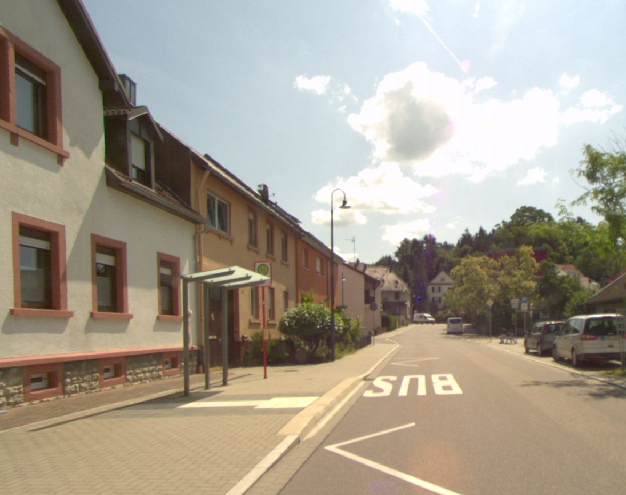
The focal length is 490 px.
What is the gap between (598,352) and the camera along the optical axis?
13125 millimetres

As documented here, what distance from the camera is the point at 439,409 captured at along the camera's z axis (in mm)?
9126

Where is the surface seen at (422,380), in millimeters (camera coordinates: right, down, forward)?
(3300, 3953, 13833)

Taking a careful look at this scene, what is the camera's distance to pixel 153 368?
13880 mm

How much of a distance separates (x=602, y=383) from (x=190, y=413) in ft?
34.3

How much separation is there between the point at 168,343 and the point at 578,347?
40.4ft

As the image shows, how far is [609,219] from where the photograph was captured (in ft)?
39.3

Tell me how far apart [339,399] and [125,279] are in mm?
7019

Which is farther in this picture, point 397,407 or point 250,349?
point 250,349

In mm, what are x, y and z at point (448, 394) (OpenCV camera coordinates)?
(3252, 3484, 10875)

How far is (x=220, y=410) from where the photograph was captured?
30.6 feet

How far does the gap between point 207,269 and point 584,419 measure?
13.0 m

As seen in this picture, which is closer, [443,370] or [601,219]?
[601,219]

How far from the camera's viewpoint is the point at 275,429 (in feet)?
23.6

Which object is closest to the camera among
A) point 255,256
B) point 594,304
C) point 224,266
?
point 224,266

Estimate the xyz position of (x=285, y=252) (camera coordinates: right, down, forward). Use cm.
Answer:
(-117, 35, 2664)

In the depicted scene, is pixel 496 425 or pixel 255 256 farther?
pixel 255 256

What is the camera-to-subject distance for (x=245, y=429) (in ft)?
24.4

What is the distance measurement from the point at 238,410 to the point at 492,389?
6473 mm

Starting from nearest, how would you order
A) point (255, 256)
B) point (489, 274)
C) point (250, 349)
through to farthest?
point (250, 349), point (255, 256), point (489, 274)

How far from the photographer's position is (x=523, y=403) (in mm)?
9180

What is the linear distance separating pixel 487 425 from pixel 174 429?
4.95m

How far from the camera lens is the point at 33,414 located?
979 cm
